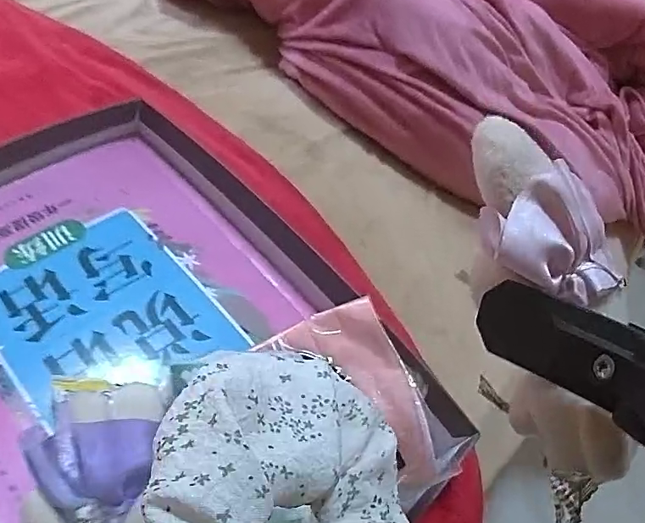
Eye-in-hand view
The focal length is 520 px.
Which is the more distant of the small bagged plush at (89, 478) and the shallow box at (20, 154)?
It's the shallow box.
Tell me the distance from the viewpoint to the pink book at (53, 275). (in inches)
It's about 10.2 in away.
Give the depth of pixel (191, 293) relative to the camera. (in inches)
Roughly 11.1 in from the viewpoint.
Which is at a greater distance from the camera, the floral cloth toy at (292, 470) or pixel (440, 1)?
Looks like pixel (440, 1).
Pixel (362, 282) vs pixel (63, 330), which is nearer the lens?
That's pixel (63, 330).
